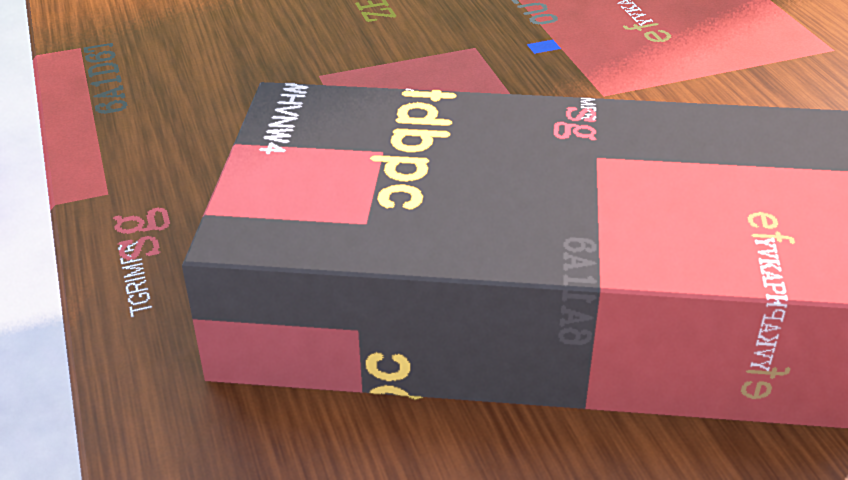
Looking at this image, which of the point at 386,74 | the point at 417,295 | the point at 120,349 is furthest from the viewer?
the point at 386,74

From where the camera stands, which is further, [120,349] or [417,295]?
[120,349]

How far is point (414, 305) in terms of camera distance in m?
0.27

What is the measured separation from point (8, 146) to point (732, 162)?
1.41m

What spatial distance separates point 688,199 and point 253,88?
0.624 feet

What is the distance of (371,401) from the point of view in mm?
287

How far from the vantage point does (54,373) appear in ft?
3.88

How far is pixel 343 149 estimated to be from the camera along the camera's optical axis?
11.90 inches

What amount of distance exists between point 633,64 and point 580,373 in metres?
0.18

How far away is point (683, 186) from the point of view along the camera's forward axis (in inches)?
11.32

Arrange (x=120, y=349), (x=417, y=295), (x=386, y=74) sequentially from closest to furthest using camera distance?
(x=417, y=295)
(x=120, y=349)
(x=386, y=74)

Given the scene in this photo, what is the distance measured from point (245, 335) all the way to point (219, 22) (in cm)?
21.0

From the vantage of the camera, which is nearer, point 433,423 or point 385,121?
point 433,423

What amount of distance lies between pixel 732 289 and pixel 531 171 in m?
0.07

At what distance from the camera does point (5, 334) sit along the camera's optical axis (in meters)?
1.23

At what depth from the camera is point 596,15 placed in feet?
1.48

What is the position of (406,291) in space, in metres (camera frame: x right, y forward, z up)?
(-0.004, 0.263, -0.013)

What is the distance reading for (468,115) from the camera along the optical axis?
12.41 inches

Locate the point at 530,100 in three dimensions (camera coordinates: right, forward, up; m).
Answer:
(0.032, 0.321, 0.042)

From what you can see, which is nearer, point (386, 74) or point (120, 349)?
point (120, 349)

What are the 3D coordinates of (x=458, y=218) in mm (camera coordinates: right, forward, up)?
(9, 278, 6)

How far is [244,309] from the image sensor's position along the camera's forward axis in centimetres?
27.3

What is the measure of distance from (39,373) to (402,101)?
976 mm
